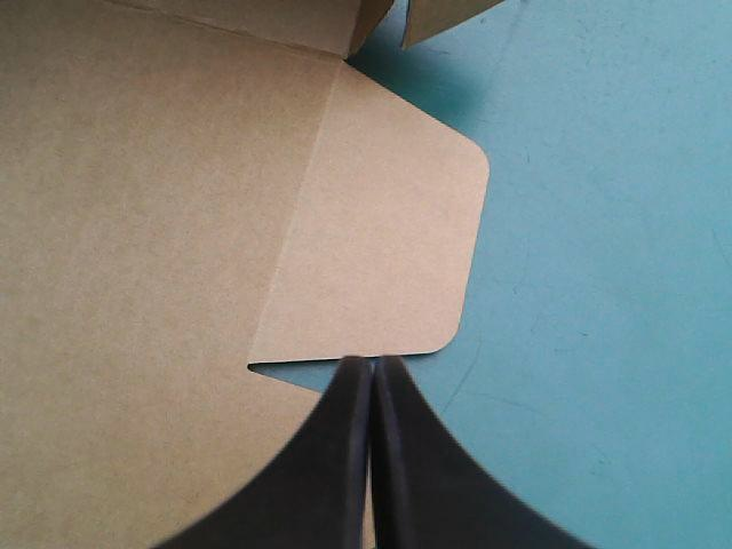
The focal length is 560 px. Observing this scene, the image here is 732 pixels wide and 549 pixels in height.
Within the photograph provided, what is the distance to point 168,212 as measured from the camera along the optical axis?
301 millimetres

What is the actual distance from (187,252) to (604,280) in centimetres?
22.8

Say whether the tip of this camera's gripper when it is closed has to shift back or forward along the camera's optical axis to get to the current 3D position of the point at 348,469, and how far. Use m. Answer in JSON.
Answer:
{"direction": "back", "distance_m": 0.045}

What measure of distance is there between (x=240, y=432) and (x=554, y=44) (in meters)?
0.30

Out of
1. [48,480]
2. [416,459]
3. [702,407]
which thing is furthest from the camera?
[702,407]

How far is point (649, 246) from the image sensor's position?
0.33 meters

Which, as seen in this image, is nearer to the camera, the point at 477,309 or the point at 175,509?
the point at 175,509

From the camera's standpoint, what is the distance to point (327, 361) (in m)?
0.29

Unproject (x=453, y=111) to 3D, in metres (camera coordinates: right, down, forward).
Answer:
(0.054, -0.083, 0.345)

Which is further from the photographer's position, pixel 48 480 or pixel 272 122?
pixel 272 122

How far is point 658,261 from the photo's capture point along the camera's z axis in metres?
0.33

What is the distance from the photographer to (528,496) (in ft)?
0.90

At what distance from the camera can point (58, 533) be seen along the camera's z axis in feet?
0.82

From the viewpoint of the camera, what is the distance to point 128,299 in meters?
0.28

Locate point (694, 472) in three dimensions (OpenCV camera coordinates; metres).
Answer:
(0.166, 0.113, 0.287)

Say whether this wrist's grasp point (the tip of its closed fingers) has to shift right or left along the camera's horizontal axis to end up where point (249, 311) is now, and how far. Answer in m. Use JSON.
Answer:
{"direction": "left", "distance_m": 0.060}

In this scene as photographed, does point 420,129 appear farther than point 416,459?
Yes

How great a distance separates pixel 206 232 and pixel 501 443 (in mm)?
185

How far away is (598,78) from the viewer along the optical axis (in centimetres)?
36.4

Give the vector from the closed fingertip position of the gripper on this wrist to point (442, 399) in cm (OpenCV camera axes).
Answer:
(3.8, 4.5, 16.4)

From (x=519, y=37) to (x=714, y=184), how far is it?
150mm

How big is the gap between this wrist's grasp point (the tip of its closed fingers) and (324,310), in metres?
0.17

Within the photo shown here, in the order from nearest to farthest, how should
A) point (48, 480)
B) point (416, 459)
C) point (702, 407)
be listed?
1. point (416, 459)
2. point (48, 480)
3. point (702, 407)

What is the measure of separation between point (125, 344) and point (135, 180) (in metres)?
0.09

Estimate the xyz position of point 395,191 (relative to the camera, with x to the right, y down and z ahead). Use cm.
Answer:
(1.7, -3.2, 32.2)

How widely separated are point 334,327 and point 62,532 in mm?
150

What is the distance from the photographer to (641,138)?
1.155 feet
